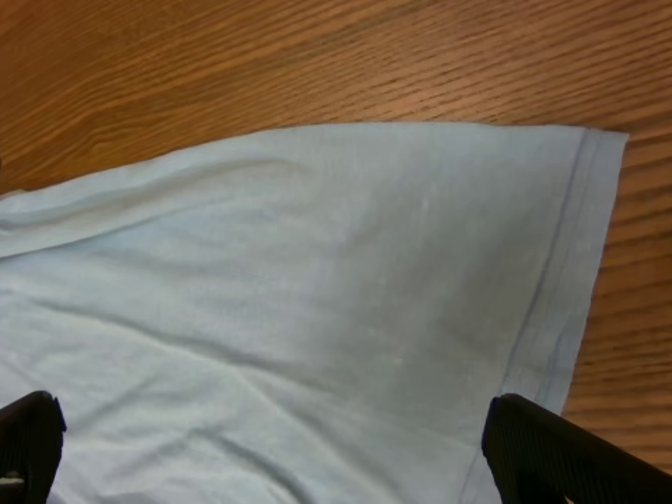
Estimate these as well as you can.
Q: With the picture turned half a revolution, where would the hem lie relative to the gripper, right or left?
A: left
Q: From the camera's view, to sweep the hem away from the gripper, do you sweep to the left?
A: no
